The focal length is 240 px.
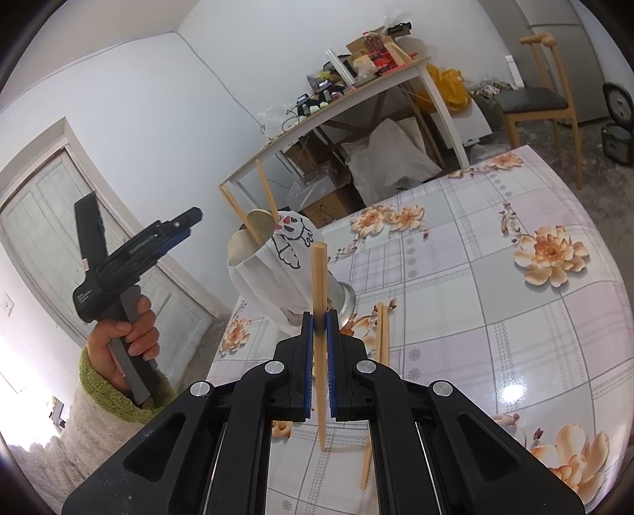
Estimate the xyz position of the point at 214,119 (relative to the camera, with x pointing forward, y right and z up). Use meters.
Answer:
(1.840, -1.022, 1.328)

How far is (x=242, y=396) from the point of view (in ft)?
0.21

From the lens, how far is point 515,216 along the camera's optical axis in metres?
0.27

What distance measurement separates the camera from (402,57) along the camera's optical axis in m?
0.85

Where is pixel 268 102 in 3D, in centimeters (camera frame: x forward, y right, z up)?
(201.9, -55.0, 157.9)

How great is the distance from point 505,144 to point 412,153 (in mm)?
644

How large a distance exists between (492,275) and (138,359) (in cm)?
40.7

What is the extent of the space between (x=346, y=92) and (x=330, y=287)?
1.32 metres

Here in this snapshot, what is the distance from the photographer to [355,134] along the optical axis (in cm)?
166.4

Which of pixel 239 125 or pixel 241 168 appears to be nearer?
pixel 241 168

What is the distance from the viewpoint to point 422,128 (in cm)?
129.9

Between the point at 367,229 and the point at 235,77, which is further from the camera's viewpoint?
the point at 235,77

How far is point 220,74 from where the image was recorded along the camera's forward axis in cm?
185.7

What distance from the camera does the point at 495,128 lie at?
4.086 ft

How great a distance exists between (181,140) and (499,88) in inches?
97.04

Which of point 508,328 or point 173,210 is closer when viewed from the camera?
point 508,328

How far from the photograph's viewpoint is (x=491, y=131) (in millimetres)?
1207

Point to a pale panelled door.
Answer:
(51, 221)
